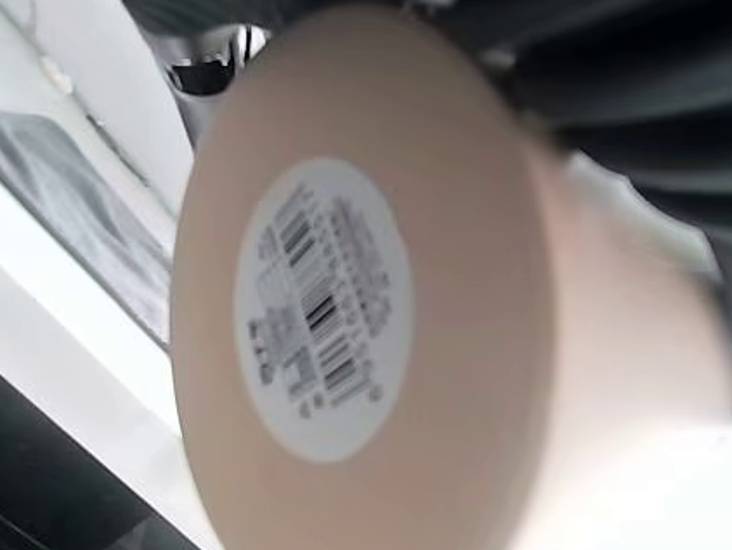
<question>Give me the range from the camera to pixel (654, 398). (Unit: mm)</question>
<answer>66 millimeters</answer>
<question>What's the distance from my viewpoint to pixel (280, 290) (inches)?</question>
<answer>3.1 inches</answer>
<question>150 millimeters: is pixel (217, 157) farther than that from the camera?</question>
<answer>no</answer>
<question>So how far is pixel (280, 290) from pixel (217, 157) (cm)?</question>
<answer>2.8 centimeters</answer>
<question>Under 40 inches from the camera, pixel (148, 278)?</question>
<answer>yes</answer>
